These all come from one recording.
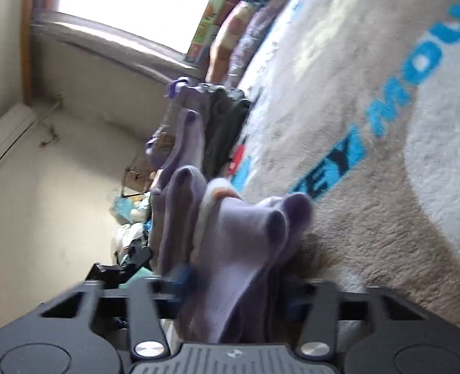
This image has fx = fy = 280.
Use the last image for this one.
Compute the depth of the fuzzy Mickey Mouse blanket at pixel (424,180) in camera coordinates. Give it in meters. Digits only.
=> 0.1
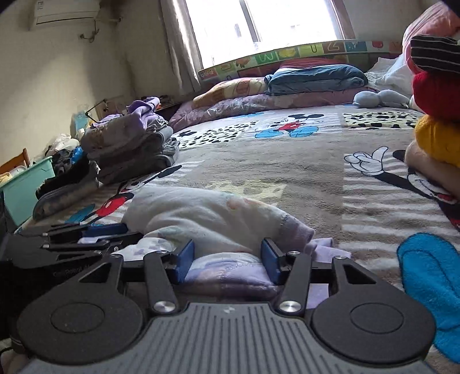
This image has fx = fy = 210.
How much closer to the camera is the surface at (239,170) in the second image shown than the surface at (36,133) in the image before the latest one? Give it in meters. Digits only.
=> 1.8
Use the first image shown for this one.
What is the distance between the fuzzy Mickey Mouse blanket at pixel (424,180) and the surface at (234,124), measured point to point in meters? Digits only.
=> 0.6
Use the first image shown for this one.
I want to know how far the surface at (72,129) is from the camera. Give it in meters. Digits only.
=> 2.3
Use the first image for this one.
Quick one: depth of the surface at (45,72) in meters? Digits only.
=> 2.1
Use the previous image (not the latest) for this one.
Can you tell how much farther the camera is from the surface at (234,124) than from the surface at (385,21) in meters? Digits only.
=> 0.5
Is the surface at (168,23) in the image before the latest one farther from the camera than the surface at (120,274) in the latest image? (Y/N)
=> Y
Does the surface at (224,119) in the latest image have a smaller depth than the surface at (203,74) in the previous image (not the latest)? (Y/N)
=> Y
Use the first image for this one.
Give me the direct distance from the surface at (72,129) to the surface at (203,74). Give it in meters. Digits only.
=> 1.4
